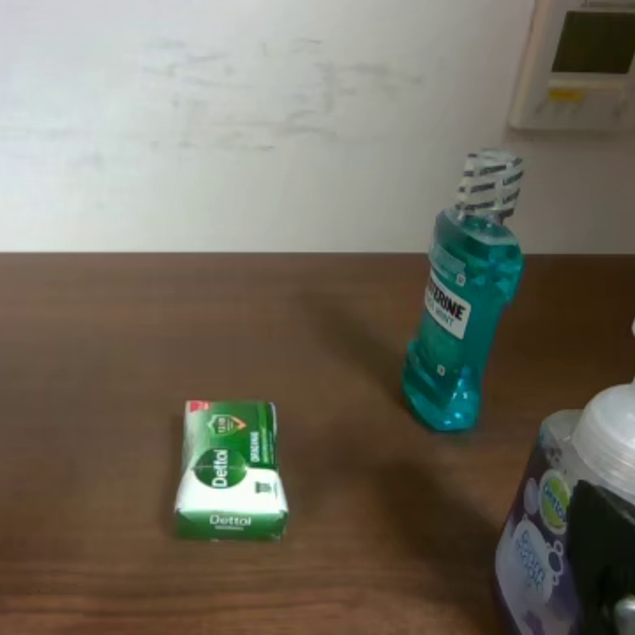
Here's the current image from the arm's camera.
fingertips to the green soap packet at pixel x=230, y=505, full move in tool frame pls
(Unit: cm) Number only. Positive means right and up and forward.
[-0.9, -13.4, 14.8]
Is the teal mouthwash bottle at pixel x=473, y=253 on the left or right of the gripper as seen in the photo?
right
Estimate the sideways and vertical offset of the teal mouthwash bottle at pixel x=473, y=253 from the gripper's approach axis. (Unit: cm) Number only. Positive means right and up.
[12.9, -3.3]
